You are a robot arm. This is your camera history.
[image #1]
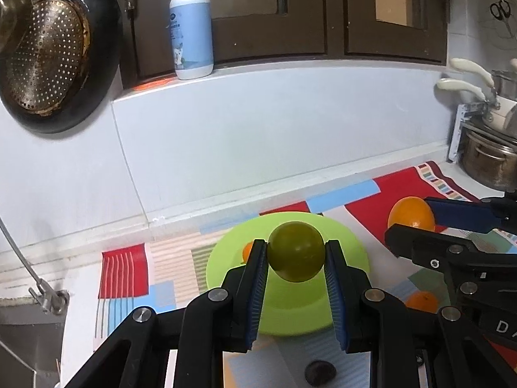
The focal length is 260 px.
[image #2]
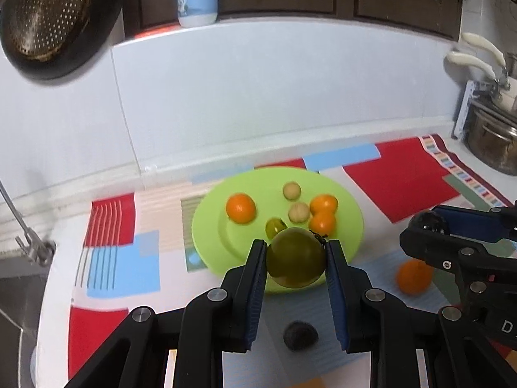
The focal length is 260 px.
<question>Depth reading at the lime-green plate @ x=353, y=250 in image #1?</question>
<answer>Approximately 13.6 inches.</answer>
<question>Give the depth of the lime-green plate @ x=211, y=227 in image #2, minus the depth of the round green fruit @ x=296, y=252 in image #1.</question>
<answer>7.9 inches.</answer>
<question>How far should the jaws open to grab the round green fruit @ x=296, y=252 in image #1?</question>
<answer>Approximately 1.0 inches.</answer>
